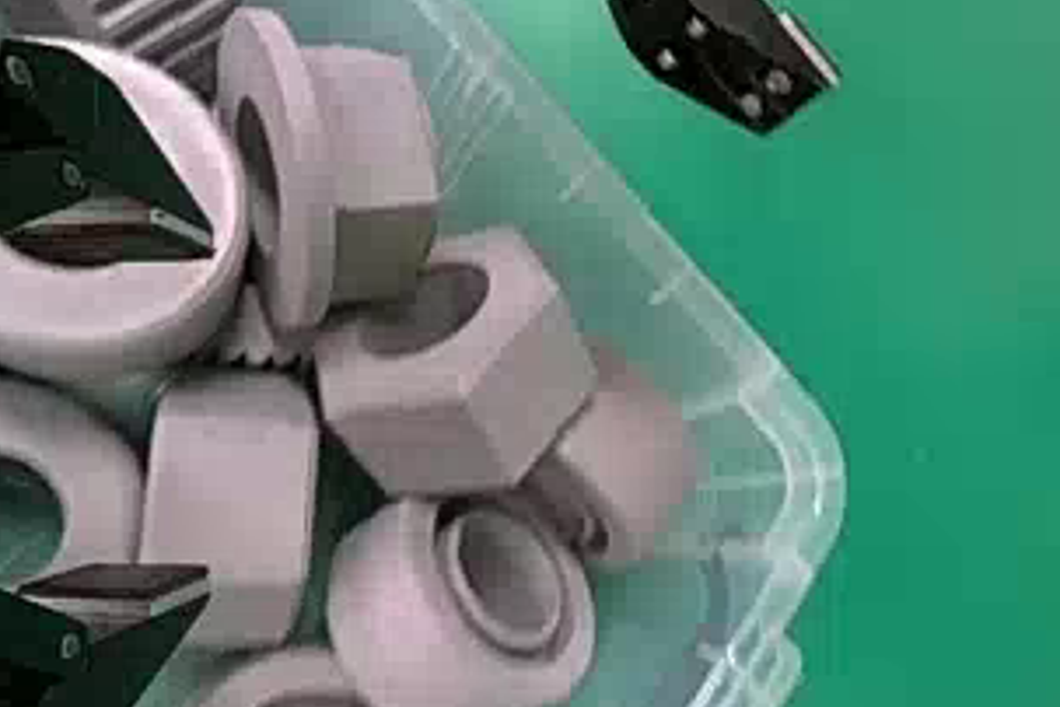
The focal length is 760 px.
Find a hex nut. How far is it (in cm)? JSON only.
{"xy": [453, 369], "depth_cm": 23.1}
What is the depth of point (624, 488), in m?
0.280
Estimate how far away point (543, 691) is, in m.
0.270
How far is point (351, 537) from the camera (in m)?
0.291
